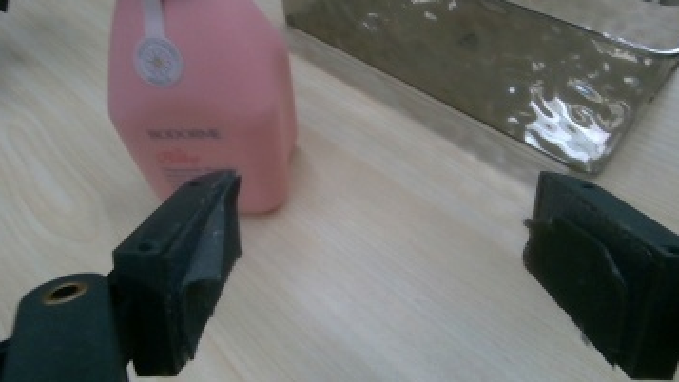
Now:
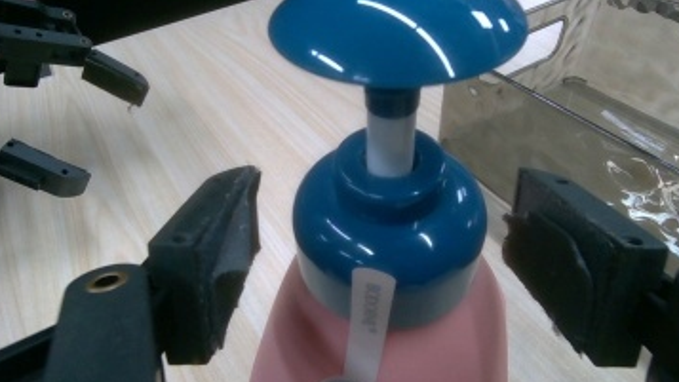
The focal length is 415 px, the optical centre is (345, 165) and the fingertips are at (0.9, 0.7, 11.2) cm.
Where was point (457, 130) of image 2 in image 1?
[301, 3]
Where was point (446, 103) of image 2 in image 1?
out of view
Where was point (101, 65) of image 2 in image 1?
out of view
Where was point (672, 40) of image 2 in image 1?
out of view
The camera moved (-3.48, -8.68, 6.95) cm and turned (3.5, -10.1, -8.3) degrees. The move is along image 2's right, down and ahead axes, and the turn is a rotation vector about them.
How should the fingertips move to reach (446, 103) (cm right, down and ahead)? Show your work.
Same point in image 1: out of view, so can't triangulate
Estimated depth ~ 24.8 cm
Right of the camera = (x - centre x) * depth / focal length = (446 - 345) * 24.8 / 415 = 6.0 cm
Down from the camera = (y - centre y) * depth / focal length = (103 - 165) * 24.8 / 415 = -3.7 cm
From the fingertips = (right, down, depth) - fingertips = (6.0, -3.7, 24.8) - (0.9, 0.7, 11.2) = (5.1, -4.4, 13.6) cm
Would the fingertips close on that exact spot? no
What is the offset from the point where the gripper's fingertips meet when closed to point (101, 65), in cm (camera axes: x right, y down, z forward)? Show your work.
Same point in image 1: out of view, so can't triangulate
Estimated depth ~ 26.0 cm
Right of the camera = (x - centre x) * depth / focal length = (101 - 345) * 26.0 / 415 = -15.3 cm
Down from the camera = (y - centre y) * depth / focal length = (65 - 165) * 26.0 / 415 = -6.3 cm
From the fingertips = (right, down, depth) - fingertips = (-15.3, -6.3, 26.0) - (0.9, 0.7, 11.2) = (-16.2, -7.0, 14.8) cm
Would the fingertips close on that exact spot? no
